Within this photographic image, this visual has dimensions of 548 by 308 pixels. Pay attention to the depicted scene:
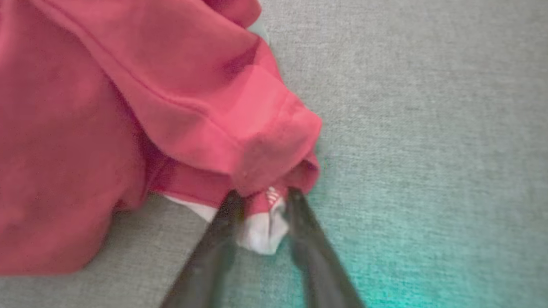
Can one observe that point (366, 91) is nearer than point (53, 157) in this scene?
No

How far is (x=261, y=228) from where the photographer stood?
8.5 centimetres

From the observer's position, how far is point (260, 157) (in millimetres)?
81

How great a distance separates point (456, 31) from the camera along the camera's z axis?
5.31 inches

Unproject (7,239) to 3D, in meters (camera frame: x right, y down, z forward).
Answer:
(-0.084, 0.026, 0.068)

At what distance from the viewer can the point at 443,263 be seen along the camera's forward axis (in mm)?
84

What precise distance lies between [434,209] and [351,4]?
127 millimetres

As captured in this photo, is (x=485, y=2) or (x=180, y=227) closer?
(x=180, y=227)

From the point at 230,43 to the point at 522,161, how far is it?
4.78 inches

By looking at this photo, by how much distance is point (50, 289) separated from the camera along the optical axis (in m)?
0.095

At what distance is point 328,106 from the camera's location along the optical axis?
0.389 feet

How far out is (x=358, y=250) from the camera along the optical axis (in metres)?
0.089

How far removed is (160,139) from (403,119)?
0.099m

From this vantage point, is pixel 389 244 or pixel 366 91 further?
pixel 366 91

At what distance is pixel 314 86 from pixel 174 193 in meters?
0.083

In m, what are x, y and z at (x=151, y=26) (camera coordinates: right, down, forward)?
(-0.036, -0.038, 0.074)

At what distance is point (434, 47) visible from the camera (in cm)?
13.0

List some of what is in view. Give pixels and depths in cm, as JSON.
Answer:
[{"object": "white hem", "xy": [260, 232], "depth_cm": 8.5}]
